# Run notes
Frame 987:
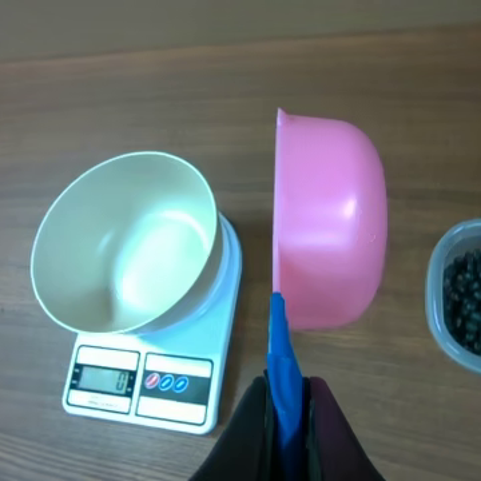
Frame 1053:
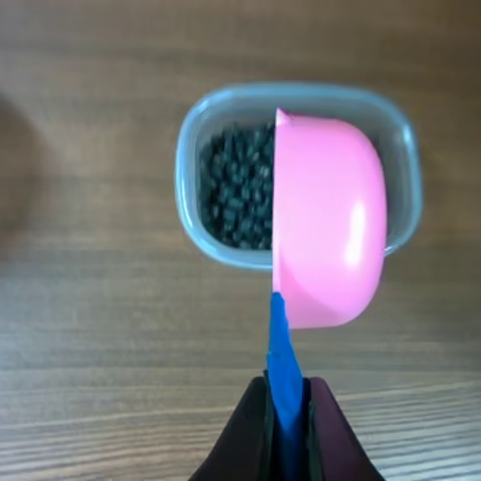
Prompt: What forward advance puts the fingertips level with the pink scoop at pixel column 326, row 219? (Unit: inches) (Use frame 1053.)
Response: 1.3

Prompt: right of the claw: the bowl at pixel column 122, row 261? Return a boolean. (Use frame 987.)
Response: false

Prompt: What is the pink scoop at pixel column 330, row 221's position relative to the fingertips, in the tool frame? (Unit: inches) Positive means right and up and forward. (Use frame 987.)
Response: +0.4, +1.2, +1.2

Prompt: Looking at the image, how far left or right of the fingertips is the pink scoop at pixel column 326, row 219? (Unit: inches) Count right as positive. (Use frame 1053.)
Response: +0.4

